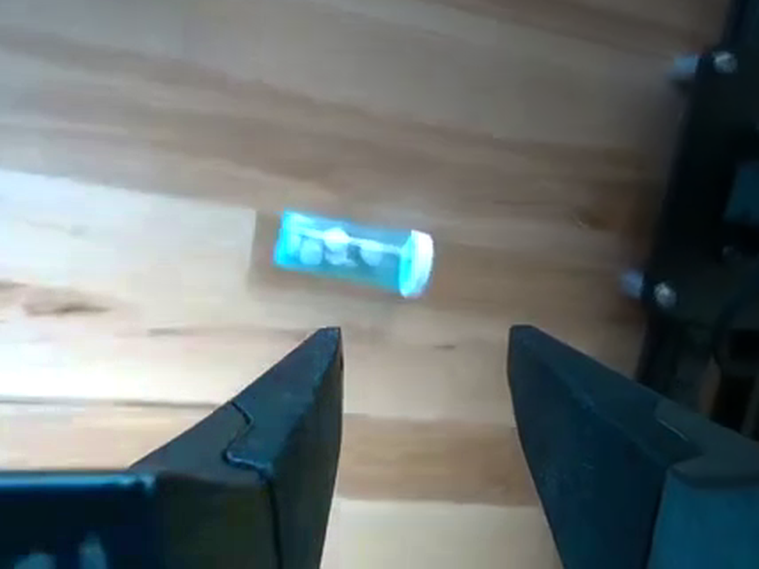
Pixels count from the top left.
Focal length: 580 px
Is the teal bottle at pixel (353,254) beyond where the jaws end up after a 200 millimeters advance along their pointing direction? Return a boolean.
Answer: False
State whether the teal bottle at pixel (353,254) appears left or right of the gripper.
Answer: left
